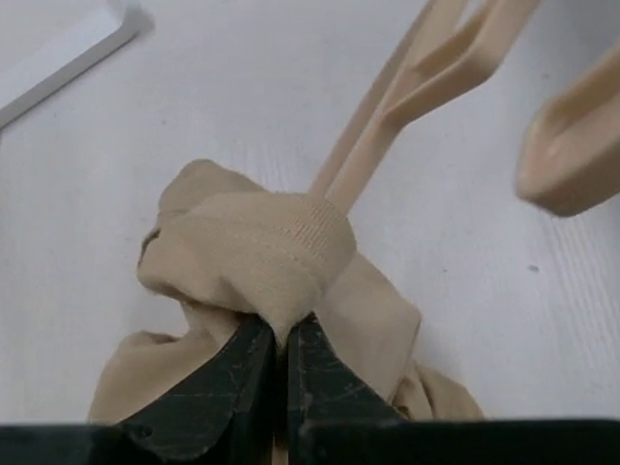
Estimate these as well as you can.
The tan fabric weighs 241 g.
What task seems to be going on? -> A gripper seems to be picking up or handling a piece of tan fabric on a white surface.
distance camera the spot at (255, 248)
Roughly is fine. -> approximately 146 mm
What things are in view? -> A bunched tan cloth, dark gripper fingers, beige bar-like parts, a white bar-like object and a white surface are in view.
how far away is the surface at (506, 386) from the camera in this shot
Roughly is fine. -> approximately 382 mm
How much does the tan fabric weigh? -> 241 g
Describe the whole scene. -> A dark gripper pinches a bunched piece of tan fabric above a white surface. Beige bar-like parts reach in from the upper right, with one touching or near the fabric. A white bar-like object lies at the upper left.
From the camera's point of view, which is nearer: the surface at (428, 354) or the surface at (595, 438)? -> the surface at (595, 438)
